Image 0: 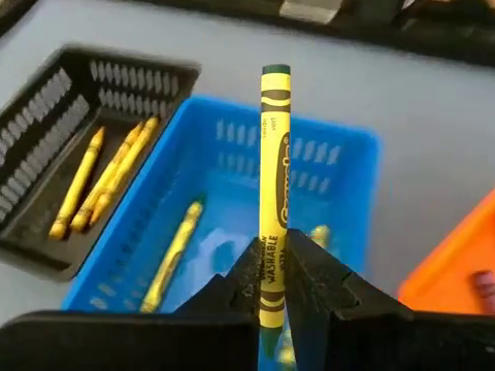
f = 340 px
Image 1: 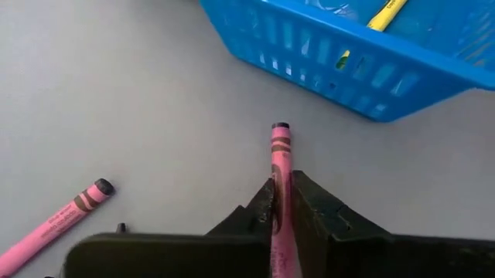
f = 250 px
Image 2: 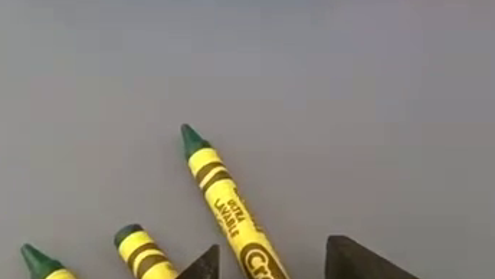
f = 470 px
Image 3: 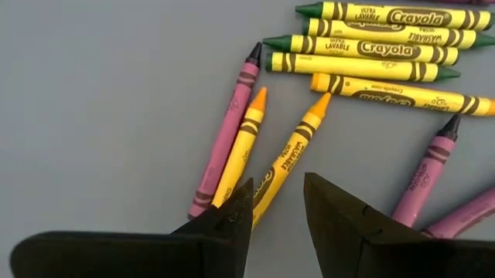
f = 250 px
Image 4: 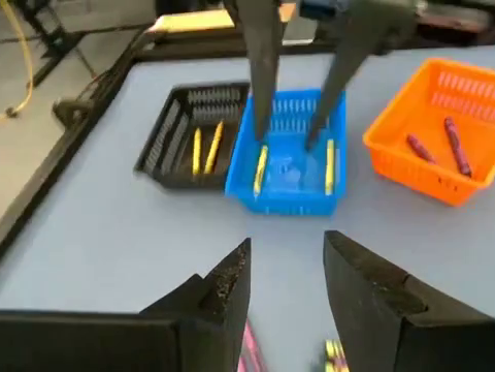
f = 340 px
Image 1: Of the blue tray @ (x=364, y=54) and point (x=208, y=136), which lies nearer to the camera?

The blue tray @ (x=364, y=54).

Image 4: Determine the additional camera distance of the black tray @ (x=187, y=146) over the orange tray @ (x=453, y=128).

8.7 centimetres.

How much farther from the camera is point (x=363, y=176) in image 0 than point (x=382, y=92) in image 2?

4.2 centimetres.

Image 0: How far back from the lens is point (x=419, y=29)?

29.7 centimetres.

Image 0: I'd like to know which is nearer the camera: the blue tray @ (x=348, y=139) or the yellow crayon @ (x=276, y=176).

The yellow crayon.

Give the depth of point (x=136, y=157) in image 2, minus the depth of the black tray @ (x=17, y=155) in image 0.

-9.4 centimetres.

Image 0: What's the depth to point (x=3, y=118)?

20.5 centimetres.

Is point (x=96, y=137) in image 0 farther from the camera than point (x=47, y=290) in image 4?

No.

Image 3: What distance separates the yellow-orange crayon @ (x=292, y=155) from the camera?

11.1 centimetres.

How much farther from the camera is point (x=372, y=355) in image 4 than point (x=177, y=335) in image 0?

3.6 centimetres.

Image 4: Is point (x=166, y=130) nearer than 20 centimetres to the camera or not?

No.

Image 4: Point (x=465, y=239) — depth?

30.2 centimetres.

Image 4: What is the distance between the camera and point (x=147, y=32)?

65.5 centimetres.

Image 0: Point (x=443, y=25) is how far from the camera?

30.0 centimetres.

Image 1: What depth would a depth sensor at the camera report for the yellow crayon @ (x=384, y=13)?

12.2 centimetres.

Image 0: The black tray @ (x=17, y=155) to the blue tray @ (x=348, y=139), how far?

21.3 centimetres.

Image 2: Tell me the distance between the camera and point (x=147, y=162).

12.2 centimetres.

